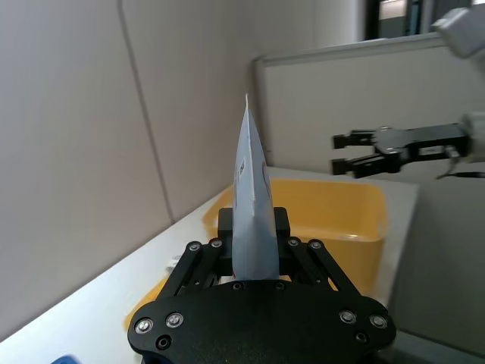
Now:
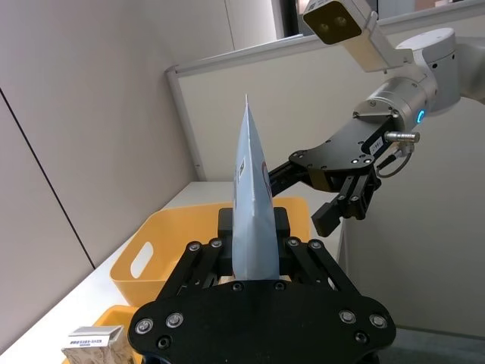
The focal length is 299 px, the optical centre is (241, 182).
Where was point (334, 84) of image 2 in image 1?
[419, 86]
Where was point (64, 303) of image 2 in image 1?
[150, 245]
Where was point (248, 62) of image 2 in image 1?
[335, 58]
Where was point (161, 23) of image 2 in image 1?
[256, 15]
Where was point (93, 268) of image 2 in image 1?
[173, 222]
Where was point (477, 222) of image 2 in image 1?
out of view
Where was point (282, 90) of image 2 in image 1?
[363, 88]
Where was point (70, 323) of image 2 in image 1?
[156, 261]
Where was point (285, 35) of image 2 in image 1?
[364, 38]
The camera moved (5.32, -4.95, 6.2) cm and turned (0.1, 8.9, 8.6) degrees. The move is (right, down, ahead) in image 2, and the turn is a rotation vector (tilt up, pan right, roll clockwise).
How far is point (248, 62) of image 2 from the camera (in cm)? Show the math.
Match in image 1: (335, 58)
Lens distortion: small
Without the rotation = (335, 58) rotated by (-0.1, -8.9, -8.6) degrees = (267, 54)
Parallax in x = 267 - 248 = 19 px
Pixels from centre = 267 - 241 = 26 px
Depth = (focal length · move right - pixels from centre · move ahead) / parallax = (299 · 5.32 - 26 · 6.2) / 19 = (1590.68 - 161.2) / 19 = 1429.48 / 19 = 75.2 cm
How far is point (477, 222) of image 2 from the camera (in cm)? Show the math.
Match in image 1: out of view, so can't triangulate
Depth by eye ≈ 74.5 cm
